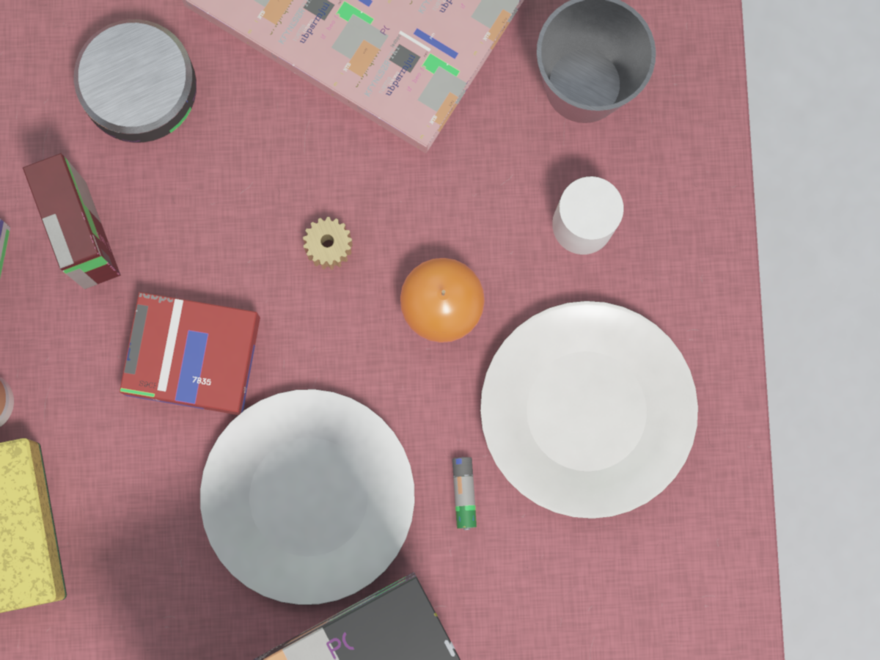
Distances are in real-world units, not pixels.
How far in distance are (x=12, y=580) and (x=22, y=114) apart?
0.34 m

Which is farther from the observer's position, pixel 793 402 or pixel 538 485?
pixel 793 402

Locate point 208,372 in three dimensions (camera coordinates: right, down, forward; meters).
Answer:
(-0.163, 0.030, 1.153)

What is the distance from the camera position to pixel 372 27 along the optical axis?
1.20 metres

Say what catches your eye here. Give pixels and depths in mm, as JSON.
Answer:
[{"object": "box", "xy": [71, 221], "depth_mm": 1106}]

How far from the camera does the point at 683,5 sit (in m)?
1.23

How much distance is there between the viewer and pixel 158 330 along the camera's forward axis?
3.793ft

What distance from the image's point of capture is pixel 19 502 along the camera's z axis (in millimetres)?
1127

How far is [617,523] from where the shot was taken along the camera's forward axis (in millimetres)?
1173

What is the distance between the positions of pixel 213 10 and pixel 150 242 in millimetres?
176

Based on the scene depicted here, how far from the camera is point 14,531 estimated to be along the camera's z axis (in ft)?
3.69

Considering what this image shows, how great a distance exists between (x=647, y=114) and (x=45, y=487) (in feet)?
1.69

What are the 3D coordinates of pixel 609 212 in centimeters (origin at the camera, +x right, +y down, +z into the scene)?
(11.8, -8.2, 114.6)

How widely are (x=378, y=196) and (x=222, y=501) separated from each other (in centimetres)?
24.8

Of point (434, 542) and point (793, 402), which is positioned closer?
point (434, 542)

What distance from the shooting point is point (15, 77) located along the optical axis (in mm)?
1209

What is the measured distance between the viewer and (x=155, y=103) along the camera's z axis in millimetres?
1173
